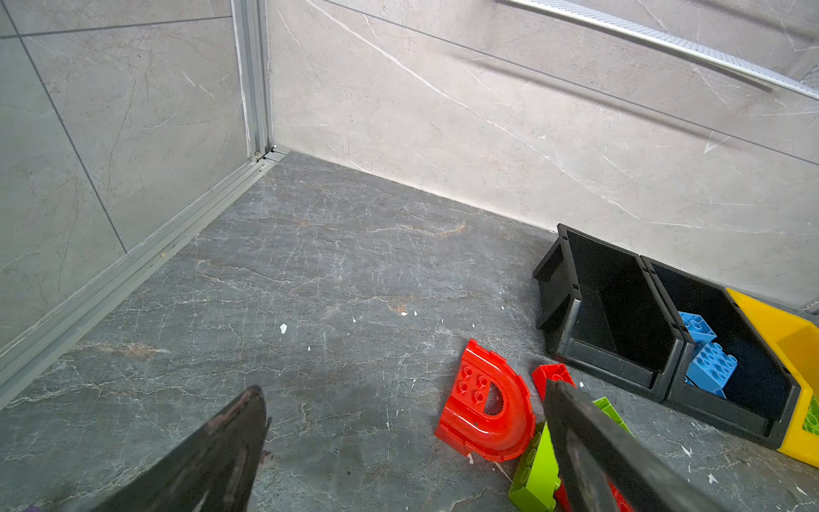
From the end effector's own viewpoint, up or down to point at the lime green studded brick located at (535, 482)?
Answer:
Down.
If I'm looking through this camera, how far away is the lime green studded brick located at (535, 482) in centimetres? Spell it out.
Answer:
Twenty-two centimetres.
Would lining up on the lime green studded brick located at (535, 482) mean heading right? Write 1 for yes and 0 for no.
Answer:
1
